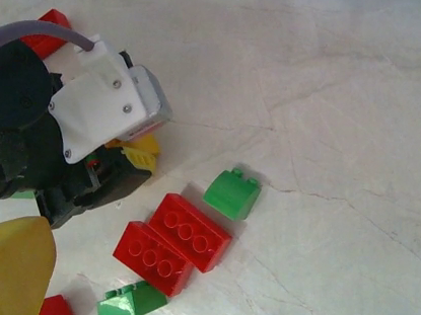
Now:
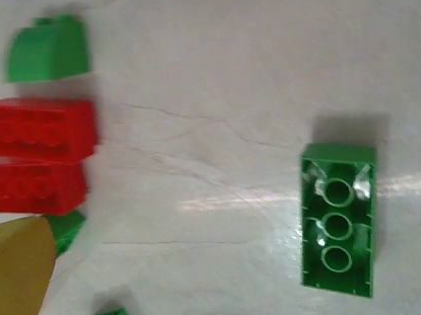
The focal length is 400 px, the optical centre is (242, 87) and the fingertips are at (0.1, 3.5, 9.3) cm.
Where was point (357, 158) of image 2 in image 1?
out of view
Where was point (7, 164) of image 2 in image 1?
[152, 236]
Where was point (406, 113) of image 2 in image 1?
out of view
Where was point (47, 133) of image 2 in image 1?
[199, 241]
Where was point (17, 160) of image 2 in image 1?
[162, 240]
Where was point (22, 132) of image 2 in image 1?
[182, 227]
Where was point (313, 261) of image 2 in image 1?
out of view
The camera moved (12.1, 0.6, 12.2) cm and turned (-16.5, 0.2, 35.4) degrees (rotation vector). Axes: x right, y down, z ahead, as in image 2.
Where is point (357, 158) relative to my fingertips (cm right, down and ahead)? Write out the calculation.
Same point in image 1: out of view, so can't triangulate
Depth ~ 16.7 cm
Right of the camera = (x - centre x) * depth / focal length = (357 - 242) * 16.7 / 400 = 4.8 cm
Down from the camera = (y - centre y) * depth / focal length = (158 - 87) * 16.7 / 400 = 3.0 cm
From the fingertips = (right, down, depth) - fingertips = (4.8, 3.0, 16.7) - (0.1, 3.5, 9.3) = (4.7, -0.5, 7.4) cm
Between the fingers? no
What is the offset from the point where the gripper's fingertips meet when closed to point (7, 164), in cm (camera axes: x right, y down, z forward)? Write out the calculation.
Same point in image 1: (152, 236)
Lens distortion: small
Corrected for the turn = (152, 236) rotated by (16.5, -0.2, -35.4) degrees = (220, 144)
Parallax in x = 220 - 7 = 213 px
Pixels from centre = 220 - 242 = -22 px
Depth = (focal length * move right - pixels from centre * move ahead) / parallax = (400 * 12.1 - (-22) * 12.2) / 213 = (4840 - (-268.4)) / 213 = 5108.4 / 213 = 24.0 cm
Right of the camera ~ -14.3 cm
Down from the camera ~ 4.7 cm
From the fingertips = (right, down, depth) - fingertips = (-14.3, 4.7, 24.0) - (0.1, 3.5, 9.3) = (-14.4, 1.2, 14.7) cm
Between the fingers? no
